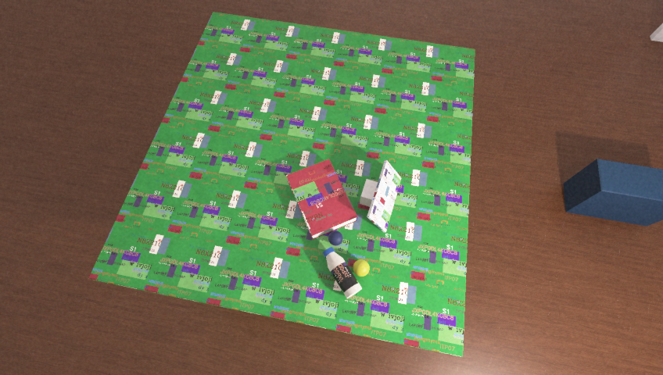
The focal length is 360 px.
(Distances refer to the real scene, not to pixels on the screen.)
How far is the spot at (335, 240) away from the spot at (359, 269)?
9.7 cm
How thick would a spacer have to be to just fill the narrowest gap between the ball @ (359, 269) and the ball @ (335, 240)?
6.3 cm
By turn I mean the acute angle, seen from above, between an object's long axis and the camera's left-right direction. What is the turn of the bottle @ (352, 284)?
58 deg
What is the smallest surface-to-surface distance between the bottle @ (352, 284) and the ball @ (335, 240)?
0.7 cm
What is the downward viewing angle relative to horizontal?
66 deg
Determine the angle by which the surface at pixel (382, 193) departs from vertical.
36 deg
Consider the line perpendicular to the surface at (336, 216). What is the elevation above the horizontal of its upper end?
90 deg
